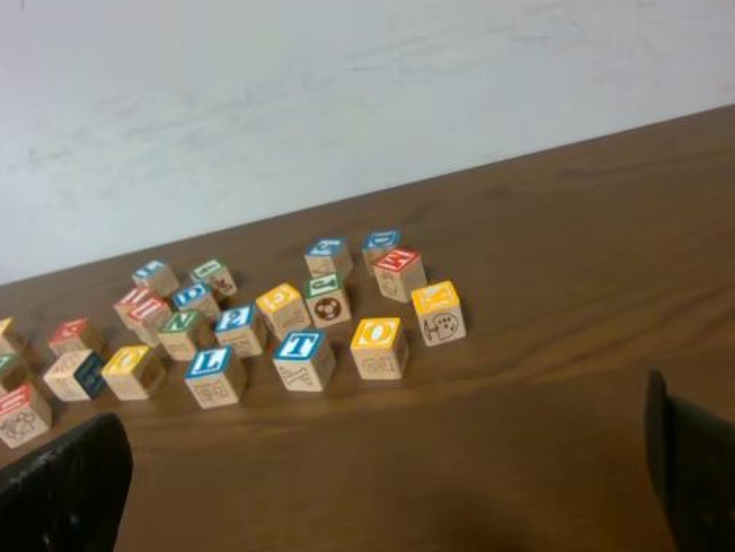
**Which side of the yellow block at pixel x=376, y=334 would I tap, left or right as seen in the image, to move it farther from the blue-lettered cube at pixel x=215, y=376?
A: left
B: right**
A

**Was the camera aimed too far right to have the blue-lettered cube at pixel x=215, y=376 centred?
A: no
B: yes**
B

